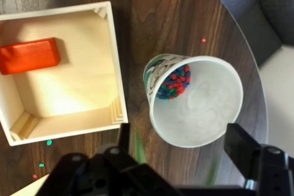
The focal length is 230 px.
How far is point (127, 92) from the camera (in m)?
0.321
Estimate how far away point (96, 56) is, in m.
0.289
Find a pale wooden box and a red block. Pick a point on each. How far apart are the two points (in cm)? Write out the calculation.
Pale wooden box: at (64, 89), depth ~ 29.9 cm
Red block: at (27, 56), depth ~ 24.9 cm
Difference across the image ~ 3.9 cm
Depth difference = 29.9 - 24.9 = 5.0 cm
Straight-line distance = sqrt(difference across the image**2 + depth difference**2) = sqrt(3.9**2 + 5.0**2) = 6.3 cm
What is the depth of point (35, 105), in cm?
30.1
